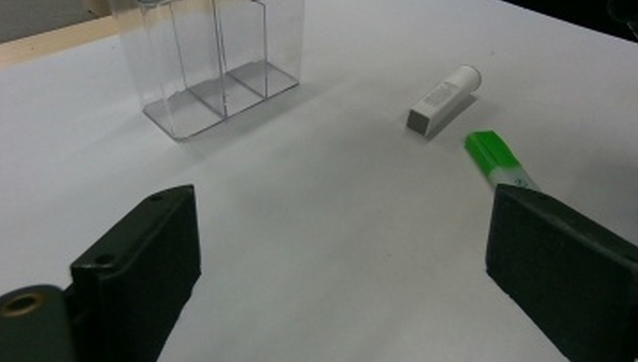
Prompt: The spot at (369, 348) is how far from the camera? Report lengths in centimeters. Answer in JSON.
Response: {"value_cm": 18.9}

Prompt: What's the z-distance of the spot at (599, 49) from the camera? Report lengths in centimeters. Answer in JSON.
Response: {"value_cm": 44.9}

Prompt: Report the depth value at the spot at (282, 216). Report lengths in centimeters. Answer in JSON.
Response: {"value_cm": 24.3}

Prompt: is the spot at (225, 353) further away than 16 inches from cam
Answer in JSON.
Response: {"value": false}

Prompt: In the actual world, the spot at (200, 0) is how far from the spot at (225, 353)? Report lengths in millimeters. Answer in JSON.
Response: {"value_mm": 199}

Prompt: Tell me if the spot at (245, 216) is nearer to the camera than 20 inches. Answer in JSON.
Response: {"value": true}

